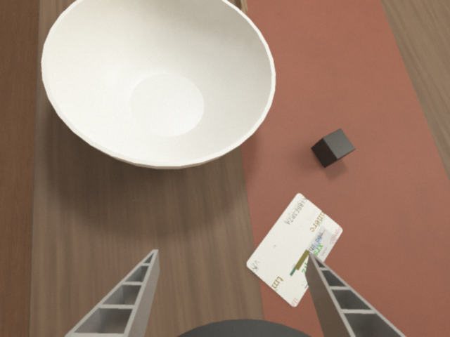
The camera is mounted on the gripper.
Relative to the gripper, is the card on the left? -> no
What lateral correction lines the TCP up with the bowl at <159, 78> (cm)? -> In the left-right direction, the bowl is displaced from the claw by 6.8 cm left.
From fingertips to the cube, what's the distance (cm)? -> The distance separating the cube from the fingertips is 17.5 cm.
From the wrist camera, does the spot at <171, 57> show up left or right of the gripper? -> To grasp the spot at <171, 57>, the jaws have to slide left.
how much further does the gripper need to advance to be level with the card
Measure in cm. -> The along-axis distance from the fingertips to the card works out to 9.4 cm.
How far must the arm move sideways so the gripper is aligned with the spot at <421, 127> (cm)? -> Measured left/right from the fingertips, the spot at <421, 127> sits 22.7 cm right.
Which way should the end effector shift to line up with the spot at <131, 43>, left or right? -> To bring the tool in line with the spot at <131, 43>, nudge it left.
